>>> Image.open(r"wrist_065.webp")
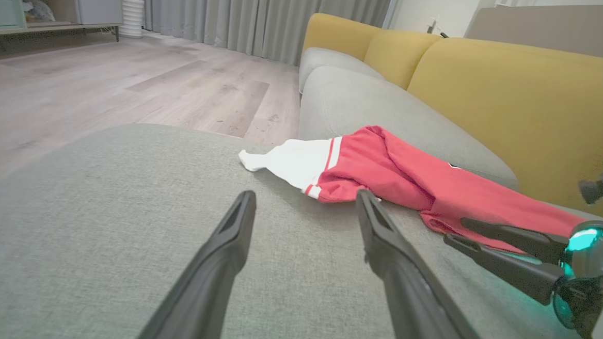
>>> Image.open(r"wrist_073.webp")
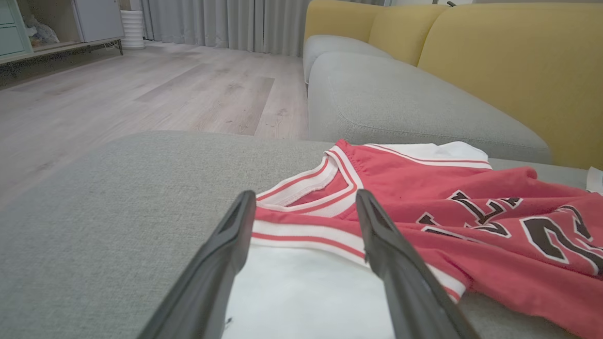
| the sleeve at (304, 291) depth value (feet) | 0.5 |
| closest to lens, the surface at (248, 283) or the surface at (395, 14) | surface at (248, 283) |
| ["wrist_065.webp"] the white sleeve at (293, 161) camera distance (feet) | 1.0 |
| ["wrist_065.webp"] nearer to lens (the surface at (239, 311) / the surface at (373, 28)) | surface at (239, 311) |
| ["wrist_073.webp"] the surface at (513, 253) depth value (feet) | 0.5 |
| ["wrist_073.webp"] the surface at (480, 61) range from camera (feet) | 3.1 |
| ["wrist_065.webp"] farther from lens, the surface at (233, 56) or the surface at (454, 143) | surface at (233, 56) |
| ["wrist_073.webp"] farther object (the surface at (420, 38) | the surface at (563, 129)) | surface at (420, 38) |
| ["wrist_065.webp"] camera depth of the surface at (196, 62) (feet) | 7.5 |
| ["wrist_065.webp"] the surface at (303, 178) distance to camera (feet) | 0.9 |
